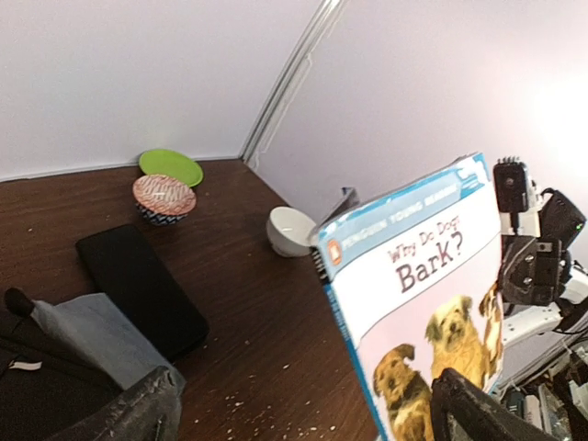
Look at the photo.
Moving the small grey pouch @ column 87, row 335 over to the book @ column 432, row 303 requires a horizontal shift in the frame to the right.
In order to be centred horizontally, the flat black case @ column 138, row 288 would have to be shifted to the right.
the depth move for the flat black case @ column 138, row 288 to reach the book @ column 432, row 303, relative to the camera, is closer
